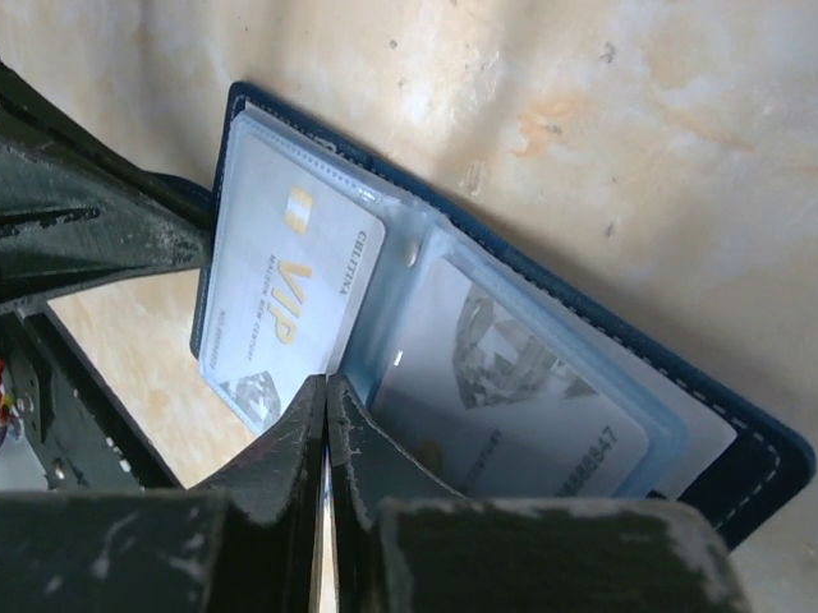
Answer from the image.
<question>How far is the pale credit card at pixel (299, 239) from the end effector fingertips? Answer in a sentence.</question>
<answer>The pale credit card at pixel (299, 239) sits 1.6 inches from the gripper's fingertips.</answer>
<question>What's the left-right separation from the fingertips to the card holder at pixel (724, 460)? Answer in a sentence.</question>
<answer>Centering the tool tip on the card holder at pixel (724, 460) calls for a sideways translation of 2.7 inches to the right.</answer>
